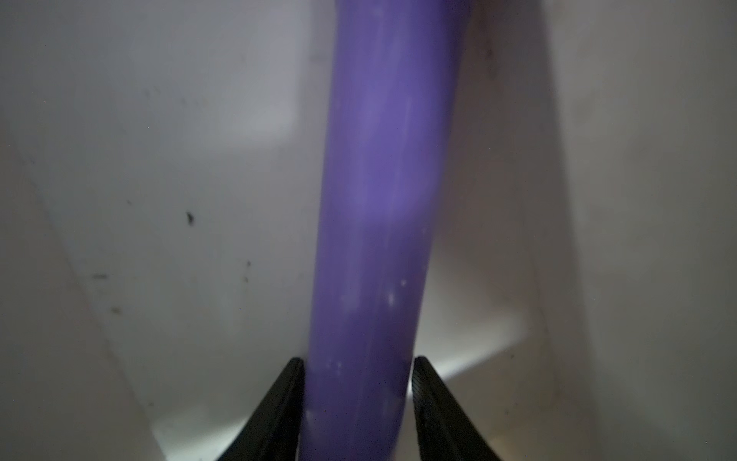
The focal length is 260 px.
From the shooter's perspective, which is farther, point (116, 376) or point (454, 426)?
point (116, 376)

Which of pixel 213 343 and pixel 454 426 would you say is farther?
pixel 213 343

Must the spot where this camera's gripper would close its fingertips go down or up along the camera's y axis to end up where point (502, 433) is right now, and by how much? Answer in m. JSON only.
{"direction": "down", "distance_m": 0.045}

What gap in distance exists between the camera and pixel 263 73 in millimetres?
90

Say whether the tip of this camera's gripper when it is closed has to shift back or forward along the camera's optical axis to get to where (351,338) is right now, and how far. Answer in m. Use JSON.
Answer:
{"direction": "back", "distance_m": 0.022}

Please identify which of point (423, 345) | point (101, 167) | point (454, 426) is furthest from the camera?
point (423, 345)

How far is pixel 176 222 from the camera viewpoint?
0.300 feet

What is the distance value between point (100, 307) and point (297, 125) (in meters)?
0.092

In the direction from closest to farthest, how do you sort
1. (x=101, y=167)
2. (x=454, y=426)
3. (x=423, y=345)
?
(x=454, y=426), (x=101, y=167), (x=423, y=345)

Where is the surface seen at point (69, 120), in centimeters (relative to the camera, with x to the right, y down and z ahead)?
(-9.3, -3.2, 8.2)

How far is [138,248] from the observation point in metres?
0.090

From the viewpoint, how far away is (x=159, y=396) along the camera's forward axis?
97mm

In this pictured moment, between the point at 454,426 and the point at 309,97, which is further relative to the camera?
the point at 309,97

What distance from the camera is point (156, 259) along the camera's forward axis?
0.092 m

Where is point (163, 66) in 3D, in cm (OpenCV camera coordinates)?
(-6.5, -5.0, 8.6)

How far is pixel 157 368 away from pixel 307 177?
87mm

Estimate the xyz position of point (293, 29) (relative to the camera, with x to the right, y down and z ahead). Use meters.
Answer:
(-0.023, -0.064, 0.090)

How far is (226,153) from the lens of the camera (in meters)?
0.091

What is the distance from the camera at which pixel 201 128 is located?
89 mm

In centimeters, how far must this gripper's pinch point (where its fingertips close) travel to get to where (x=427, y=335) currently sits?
3.4

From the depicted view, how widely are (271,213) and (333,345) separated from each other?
0.050 m

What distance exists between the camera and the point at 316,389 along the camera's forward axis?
7.9cm

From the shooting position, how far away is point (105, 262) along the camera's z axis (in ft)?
0.292

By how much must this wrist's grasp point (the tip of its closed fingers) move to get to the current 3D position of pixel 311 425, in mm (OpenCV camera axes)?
(-15, 8, -15)

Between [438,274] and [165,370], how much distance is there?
0.112m

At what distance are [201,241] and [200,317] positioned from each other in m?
0.027
